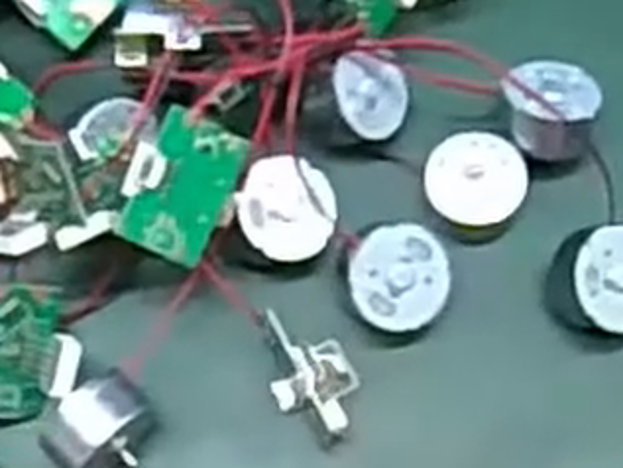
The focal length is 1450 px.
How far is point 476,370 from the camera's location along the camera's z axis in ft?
1.09

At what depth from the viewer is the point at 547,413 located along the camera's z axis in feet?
1.07

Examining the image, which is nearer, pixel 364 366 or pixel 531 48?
pixel 364 366

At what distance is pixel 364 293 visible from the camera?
1.053ft

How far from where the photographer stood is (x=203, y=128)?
12.20 inches

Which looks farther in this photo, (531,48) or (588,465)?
(531,48)

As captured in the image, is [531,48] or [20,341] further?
[531,48]

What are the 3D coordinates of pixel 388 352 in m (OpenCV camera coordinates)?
(0.018, 0.027, 0.333)

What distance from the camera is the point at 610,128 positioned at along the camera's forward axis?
1.254ft

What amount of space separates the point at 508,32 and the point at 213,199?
11.3 cm

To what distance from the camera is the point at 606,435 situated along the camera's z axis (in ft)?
1.07

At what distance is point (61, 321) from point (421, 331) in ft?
0.27

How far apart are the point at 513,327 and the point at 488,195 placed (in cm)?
3.1

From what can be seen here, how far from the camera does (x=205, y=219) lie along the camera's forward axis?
0.31 m

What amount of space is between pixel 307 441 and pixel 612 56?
0.450 feet

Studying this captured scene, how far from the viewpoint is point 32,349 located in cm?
32.5

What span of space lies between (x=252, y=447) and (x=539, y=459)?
64 millimetres

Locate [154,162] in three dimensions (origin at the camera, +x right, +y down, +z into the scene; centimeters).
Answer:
(-3.3, -1.5, 30.5)

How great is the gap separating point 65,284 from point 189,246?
34mm

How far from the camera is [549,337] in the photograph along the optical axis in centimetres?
33.3

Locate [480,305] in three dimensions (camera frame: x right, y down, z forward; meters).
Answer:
(0.039, 0.017, 0.335)
